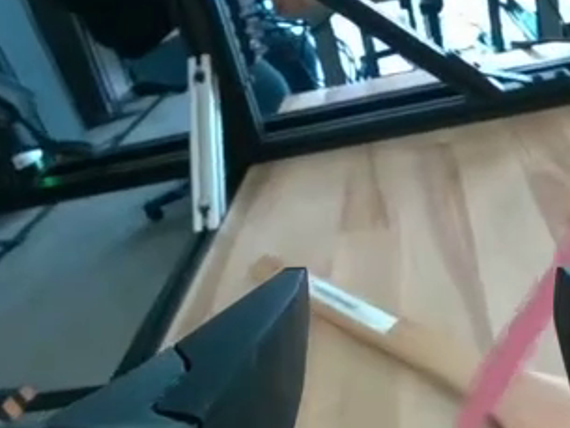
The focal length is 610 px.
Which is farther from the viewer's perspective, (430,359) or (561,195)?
(561,195)

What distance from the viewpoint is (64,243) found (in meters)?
2.663

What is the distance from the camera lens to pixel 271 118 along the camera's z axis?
0.610 metres

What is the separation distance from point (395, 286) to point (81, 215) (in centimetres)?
271.3

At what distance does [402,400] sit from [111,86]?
149.43 inches

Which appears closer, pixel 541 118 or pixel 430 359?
pixel 430 359

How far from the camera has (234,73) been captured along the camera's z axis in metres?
0.529

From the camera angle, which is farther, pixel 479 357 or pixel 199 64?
pixel 199 64

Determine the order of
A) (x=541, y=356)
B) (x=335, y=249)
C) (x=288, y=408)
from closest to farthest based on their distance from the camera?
(x=288, y=408) < (x=541, y=356) < (x=335, y=249)

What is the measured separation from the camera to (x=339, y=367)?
11.92 inches

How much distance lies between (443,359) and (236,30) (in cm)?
36.6

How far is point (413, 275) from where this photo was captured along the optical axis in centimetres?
35.0

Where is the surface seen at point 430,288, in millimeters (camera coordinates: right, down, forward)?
(82, 42, 334)

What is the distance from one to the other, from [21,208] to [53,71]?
3044 mm

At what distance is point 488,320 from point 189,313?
0.599 ft

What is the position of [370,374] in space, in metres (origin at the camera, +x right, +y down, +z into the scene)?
(0.042, 0.077, 0.292)

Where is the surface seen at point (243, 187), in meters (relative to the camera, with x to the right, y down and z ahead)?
(-0.032, -0.023, 0.531)

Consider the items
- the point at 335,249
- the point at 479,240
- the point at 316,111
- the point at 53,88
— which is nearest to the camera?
the point at 479,240

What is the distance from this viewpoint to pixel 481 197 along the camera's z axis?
0.403m

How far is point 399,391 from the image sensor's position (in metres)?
0.276

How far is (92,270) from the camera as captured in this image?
93.49 inches

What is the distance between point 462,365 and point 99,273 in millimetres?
2183

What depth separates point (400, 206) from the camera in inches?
16.77
